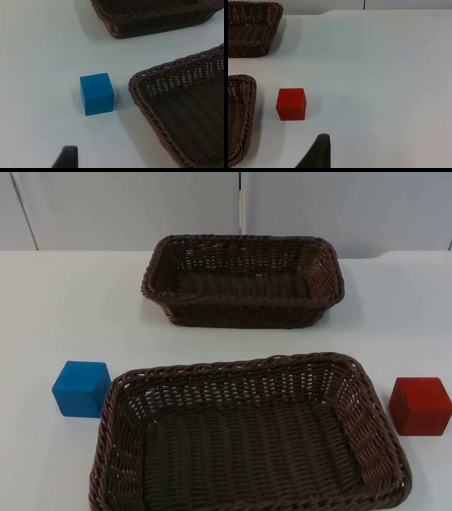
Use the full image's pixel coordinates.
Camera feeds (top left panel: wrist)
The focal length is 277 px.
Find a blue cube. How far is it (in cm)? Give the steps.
Location: (96, 93)
Opposite edges: (94, 74), (100, 113)
Span in the image = √((100 - 94)² + (113 - 74)²) = 39 px
Actual span ≈ 6.8 cm
Distance = focal length · actual span / span in the image = 277 · 6.8 / 39 = 48.3 cm
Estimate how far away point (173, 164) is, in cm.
41.7
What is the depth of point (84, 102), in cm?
46.4
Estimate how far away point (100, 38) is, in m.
0.612
